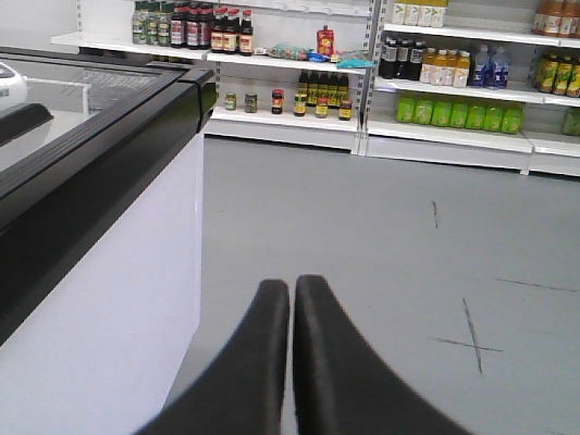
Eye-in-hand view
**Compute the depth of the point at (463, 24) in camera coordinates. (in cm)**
That's 301.2cm.

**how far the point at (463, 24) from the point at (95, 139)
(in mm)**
That's roughly 2916mm.

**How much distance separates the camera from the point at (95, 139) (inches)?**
Maybe 21.6in.

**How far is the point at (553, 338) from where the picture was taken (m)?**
About 1.672m.

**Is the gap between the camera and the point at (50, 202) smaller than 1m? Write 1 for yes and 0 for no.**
1

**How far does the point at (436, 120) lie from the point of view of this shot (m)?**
It's about 3.078m away.

